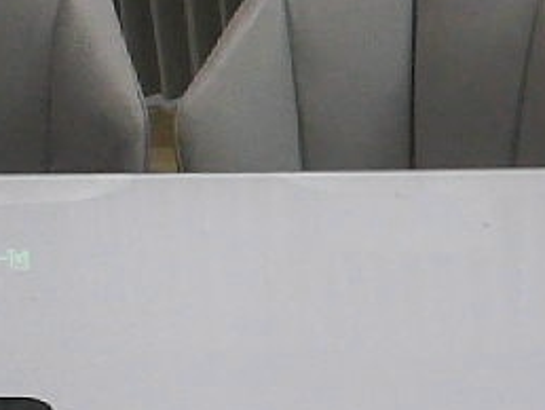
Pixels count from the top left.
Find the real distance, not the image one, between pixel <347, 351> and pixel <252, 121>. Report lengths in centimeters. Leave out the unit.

59.9

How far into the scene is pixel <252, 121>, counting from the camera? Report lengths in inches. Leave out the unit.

45.4

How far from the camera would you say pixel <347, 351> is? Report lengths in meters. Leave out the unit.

0.584

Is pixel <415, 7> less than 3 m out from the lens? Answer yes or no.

Yes

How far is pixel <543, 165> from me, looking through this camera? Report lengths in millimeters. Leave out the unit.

1081

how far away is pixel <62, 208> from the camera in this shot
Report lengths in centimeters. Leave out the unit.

85.4

